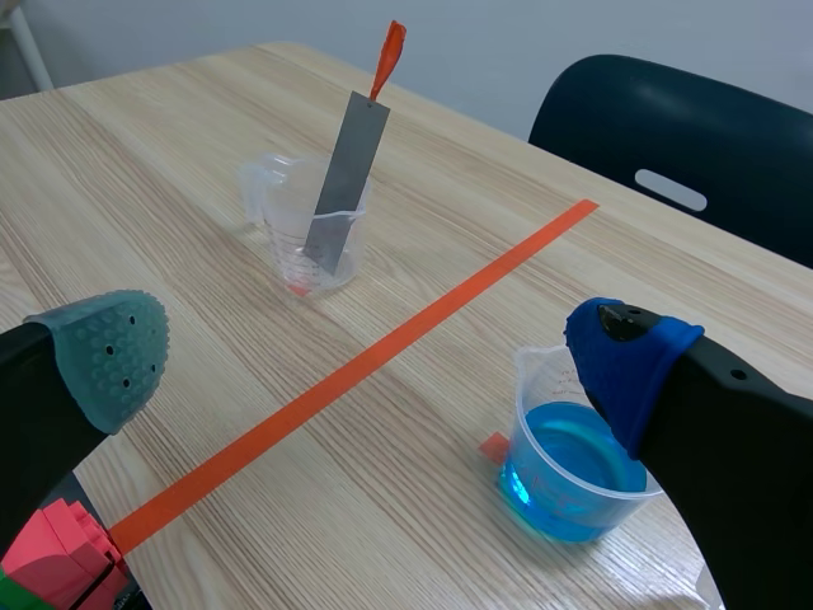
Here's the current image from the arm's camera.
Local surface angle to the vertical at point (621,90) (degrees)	19
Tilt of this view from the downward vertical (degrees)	45
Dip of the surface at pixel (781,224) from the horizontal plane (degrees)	81
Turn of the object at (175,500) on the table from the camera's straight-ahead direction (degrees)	42
